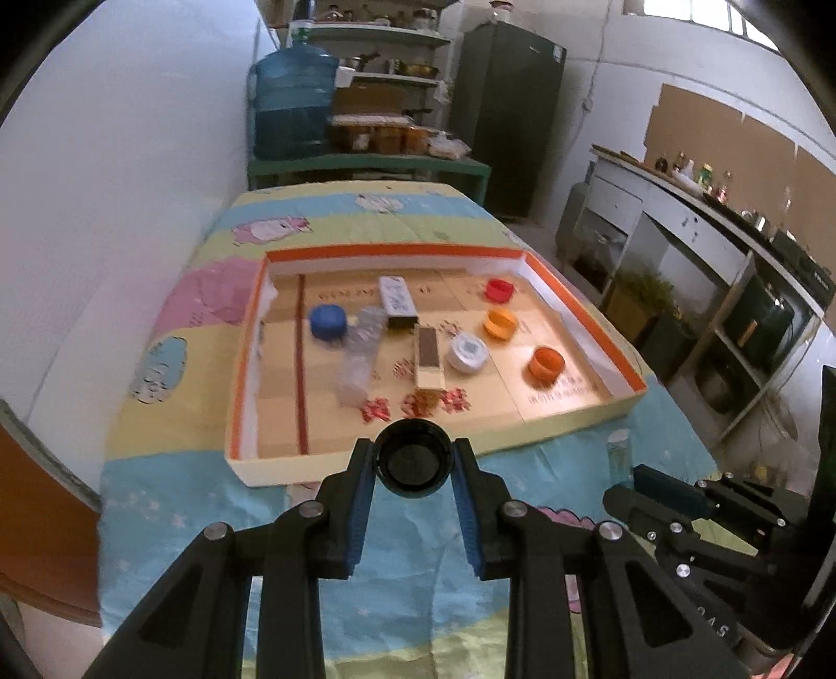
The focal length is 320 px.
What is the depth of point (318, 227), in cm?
40.9
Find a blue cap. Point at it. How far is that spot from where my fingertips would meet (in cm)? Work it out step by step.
Where the fingertips would meet: at (413, 448), depth: about 13.1 cm
Blue cap: at (329, 322), depth: about 23.3 cm
Forward = object depth - fingertip depth = 23.3 - 13.1 = 10.2 cm
Right of the fingertips: about -6.3 cm
Down from the fingertips: about -6.7 cm
Total distance = sqrt(forward^2 + right^2 + down^2) = sqrt(10.2^2 + (-6.3)^2 + (-6.7)^2) = 13.7 cm
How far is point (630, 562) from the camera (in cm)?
5.2
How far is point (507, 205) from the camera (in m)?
2.04
